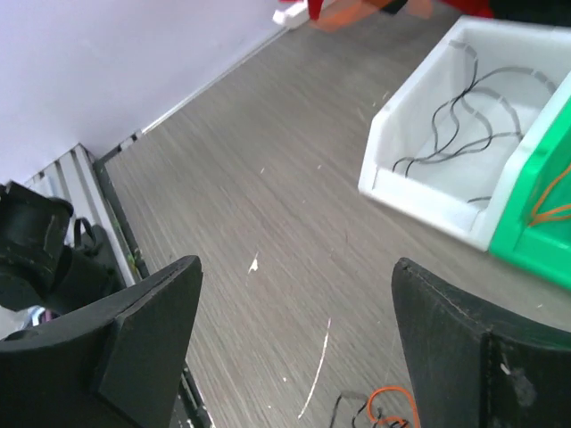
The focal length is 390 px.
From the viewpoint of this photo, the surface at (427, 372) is 0.106 metres away.
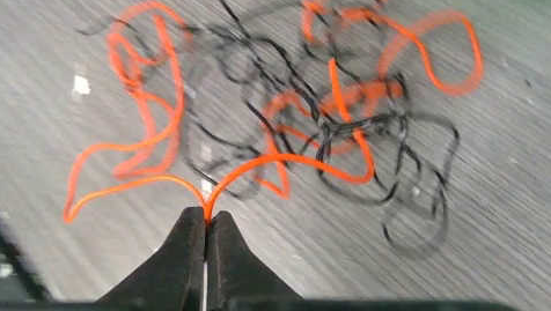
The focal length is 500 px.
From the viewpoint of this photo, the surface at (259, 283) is 0.088 metres away.
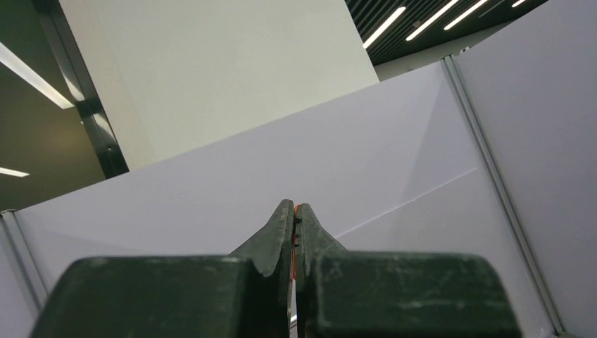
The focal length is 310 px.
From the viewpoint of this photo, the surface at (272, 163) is 0.757 metres away.
